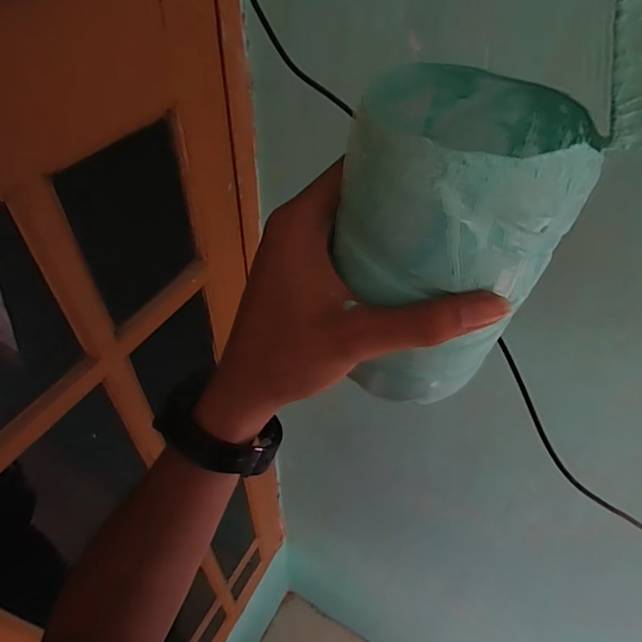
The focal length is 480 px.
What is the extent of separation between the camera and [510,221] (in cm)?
16.3

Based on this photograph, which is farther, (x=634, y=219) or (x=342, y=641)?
(x=342, y=641)

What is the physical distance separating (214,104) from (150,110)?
7.6 centimetres

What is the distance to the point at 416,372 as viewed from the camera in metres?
0.227

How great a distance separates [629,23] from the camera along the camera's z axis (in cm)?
14.7

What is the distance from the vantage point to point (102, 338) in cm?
41.8

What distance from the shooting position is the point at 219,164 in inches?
18.10

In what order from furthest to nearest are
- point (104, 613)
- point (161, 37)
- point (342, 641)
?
point (342, 641) → point (161, 37) → point (104, 613)

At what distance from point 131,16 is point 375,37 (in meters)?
0.175

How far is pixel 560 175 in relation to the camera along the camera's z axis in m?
0.155

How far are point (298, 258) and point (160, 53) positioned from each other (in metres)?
0.242

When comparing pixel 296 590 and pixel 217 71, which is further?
pixel 296 590

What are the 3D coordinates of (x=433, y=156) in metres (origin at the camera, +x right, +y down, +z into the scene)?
(0.035, -0.052, 0.150)

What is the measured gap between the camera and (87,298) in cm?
38.4

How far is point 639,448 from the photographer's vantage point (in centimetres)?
49.2

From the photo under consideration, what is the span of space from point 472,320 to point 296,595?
183.2 cm

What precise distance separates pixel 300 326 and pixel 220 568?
984 millimetres

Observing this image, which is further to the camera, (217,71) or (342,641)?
(342,641)

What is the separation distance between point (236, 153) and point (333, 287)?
322 millimetres

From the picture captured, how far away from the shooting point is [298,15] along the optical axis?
38.0 cm

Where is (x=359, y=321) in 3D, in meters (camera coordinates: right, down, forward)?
(0.016, 0.000, 0.197)

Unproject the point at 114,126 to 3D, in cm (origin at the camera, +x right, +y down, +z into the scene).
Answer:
(-14.7, -13.9, 34.1)

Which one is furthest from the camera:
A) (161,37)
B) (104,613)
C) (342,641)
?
(342,641)
